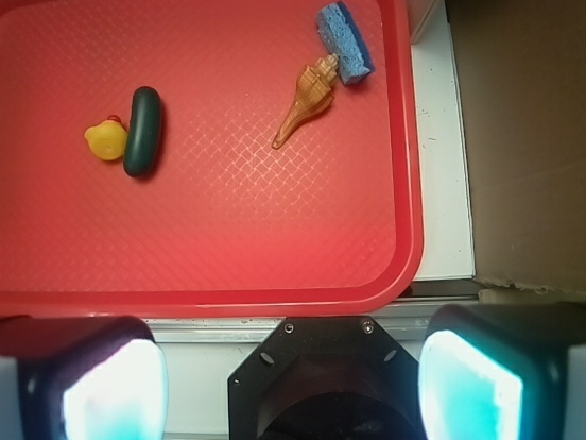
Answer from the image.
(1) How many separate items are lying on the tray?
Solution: There are four items on the tray.
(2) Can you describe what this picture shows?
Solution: A robot gripper is over a red tray holding a small yellow toy, a dark green rounded object, a tan seashell and a blue sponge.
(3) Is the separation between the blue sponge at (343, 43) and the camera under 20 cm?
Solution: No.
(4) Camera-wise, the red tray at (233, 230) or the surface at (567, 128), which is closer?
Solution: The surface at (567, 128).
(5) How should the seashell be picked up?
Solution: Gently, around its wider part.
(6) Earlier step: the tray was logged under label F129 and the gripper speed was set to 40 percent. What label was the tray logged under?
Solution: The tray was logged under label F129.
